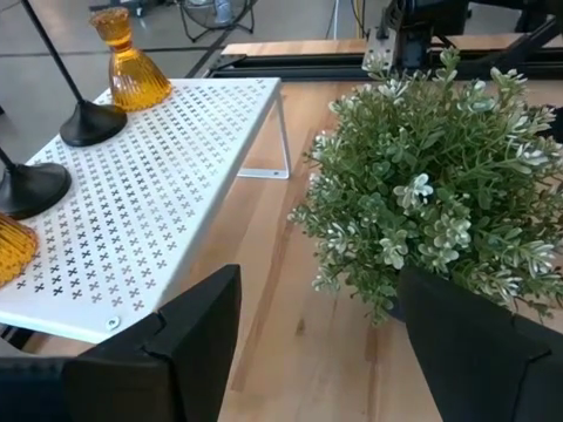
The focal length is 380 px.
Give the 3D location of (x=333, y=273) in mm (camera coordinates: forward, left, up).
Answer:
(259, -36, -43)

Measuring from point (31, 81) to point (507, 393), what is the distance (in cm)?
377.9

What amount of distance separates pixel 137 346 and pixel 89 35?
4.071 metres

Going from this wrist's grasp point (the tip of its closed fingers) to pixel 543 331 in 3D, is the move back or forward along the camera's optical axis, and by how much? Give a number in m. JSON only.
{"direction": "back", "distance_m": 0.043}

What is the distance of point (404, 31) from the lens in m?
0.582

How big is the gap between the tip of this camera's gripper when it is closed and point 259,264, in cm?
31.6

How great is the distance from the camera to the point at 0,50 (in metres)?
3.489

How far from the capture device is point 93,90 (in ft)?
8.783

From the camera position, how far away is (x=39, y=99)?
2.815 meters

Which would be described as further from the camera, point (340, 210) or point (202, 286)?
point (340, 210)

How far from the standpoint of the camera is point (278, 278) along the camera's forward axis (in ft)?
1.327

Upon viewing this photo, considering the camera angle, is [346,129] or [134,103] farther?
[134,103]

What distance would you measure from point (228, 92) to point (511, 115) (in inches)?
11.36

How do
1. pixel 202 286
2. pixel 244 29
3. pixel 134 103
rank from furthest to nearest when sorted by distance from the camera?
pixel 244 29, pixel 134 103, pixel 202 286

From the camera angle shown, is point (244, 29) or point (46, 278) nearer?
point (46, 278)

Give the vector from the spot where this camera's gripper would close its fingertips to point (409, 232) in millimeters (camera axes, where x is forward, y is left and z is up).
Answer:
(128, -69, 6)

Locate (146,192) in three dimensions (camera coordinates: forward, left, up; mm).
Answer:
(317, 112, 15)

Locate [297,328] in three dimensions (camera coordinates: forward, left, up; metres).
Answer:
(0.360, -0.015, -0.112)

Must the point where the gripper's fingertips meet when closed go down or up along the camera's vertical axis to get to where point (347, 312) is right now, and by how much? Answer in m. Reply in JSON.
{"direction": "down", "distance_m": 0.078}

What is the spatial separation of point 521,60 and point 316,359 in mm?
538

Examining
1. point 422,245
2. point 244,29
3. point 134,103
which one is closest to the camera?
point 422,245

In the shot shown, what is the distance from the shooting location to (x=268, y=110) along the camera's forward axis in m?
0.402

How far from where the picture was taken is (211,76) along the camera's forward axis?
0.726 meters

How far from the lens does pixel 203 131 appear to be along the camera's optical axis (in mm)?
373

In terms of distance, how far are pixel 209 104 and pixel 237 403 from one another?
295 mm

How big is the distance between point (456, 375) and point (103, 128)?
39.3 cm

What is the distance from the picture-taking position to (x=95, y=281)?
9.98 inches
